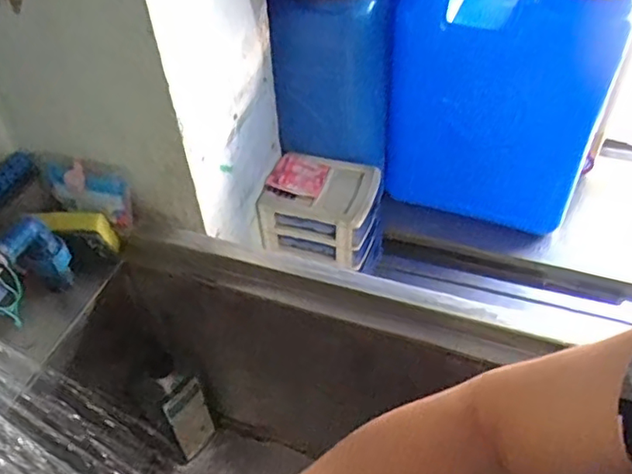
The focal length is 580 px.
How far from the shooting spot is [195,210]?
739 millimetres

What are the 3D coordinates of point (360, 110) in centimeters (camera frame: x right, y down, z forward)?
(7.9, -22.2, 103.3)

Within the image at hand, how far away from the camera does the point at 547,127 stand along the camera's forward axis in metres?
1.09

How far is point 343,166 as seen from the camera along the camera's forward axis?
991mm

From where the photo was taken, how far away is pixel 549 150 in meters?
1.15

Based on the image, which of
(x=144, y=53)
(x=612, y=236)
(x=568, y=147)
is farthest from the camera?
(x=612, y=236)

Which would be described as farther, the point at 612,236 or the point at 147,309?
the point at 612,236

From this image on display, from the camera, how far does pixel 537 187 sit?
1227 millimetres

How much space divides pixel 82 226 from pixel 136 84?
188 mm

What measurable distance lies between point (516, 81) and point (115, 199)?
2.206 ft

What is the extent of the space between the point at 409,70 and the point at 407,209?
262 mm

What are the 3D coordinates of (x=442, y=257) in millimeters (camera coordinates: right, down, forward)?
(256, 43, 1176)

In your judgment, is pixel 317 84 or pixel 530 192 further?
pixel 530 192

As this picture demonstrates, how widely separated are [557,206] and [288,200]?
0.67 meters

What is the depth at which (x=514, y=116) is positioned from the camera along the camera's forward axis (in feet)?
3.49

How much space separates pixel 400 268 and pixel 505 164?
32.9 centimetres

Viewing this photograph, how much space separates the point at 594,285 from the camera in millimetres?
1098

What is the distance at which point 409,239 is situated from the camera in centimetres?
112.4

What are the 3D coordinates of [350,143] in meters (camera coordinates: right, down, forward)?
(0.063, -0.170, 1.074)

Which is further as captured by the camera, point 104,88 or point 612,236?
point 612,236

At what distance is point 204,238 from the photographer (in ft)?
2.41

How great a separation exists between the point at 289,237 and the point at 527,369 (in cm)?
61.0

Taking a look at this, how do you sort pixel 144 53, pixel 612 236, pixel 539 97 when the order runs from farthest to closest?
pixel 612 236 → pixel 539 97 → pixel 144 53
